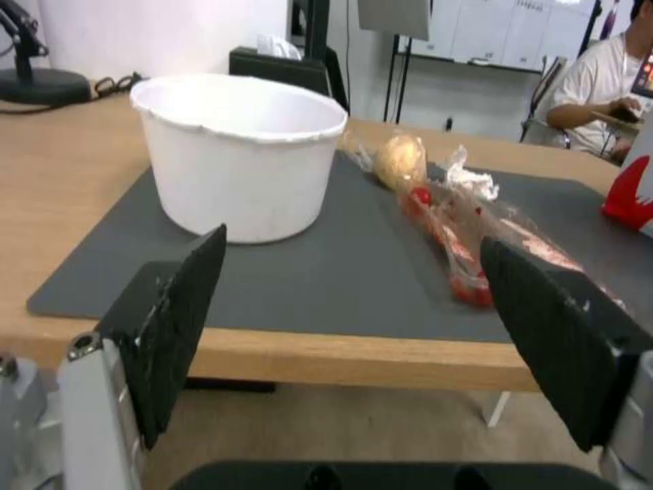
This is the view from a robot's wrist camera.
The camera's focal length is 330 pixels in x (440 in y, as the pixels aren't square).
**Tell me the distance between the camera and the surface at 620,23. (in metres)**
2.741 meters

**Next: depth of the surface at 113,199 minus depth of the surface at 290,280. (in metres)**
0.060 meters

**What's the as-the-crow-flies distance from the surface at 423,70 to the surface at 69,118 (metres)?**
2.967 meters

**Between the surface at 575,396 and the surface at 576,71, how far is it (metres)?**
2.354 meters

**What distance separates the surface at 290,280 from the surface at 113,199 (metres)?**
0.228 meters

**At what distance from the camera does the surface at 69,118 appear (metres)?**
0.553 meters

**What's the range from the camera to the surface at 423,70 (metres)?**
3.002 meters

